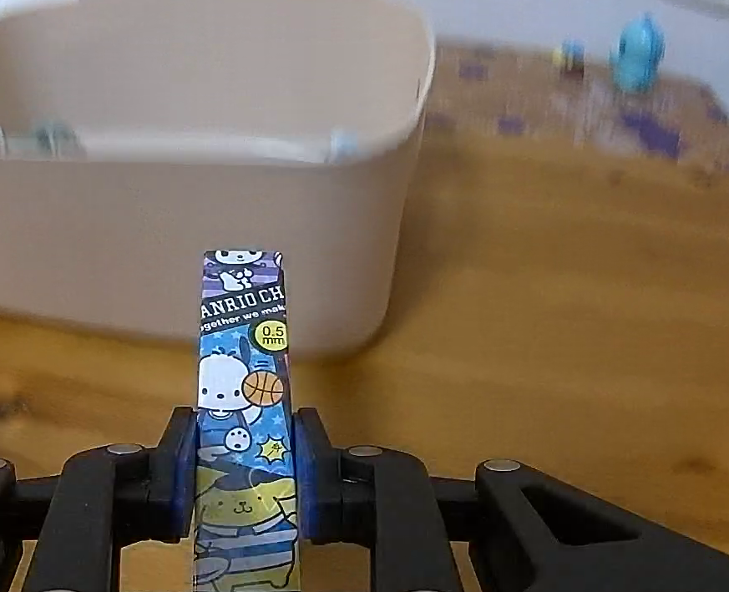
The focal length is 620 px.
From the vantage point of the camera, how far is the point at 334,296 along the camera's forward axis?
0.828 feet

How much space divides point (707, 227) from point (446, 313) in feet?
0.729

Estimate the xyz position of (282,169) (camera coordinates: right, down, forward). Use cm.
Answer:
(-2.7, -4.2, 20.3)

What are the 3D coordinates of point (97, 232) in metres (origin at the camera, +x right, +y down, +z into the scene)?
(-0.105, -0.025, 0.230)

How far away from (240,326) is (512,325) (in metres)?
0.208

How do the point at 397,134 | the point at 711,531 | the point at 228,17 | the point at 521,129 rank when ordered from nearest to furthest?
the point at 397,134, the point at 711,531, the point at 228,17, the point at 521,129

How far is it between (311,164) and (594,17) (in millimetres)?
510

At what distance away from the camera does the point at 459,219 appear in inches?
15.04

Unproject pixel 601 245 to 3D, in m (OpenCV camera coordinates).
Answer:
(0.150, -0.031, 0.371)

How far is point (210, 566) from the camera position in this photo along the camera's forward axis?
4.17 inches

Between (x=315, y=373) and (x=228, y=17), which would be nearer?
(x=315, y=373)

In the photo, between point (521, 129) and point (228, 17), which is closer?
point (228, 17)

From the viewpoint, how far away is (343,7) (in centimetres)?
35.1

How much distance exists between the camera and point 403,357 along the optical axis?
300 mm

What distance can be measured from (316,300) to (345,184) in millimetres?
58

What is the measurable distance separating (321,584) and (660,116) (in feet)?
1.625

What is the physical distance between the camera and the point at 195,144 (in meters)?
0.415

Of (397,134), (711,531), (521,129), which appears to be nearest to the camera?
(397,134)

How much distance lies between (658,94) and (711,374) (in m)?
0.358

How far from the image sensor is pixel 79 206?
8.62 inches

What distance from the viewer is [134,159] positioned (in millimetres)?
200

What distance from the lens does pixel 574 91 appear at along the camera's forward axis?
20.97 inches
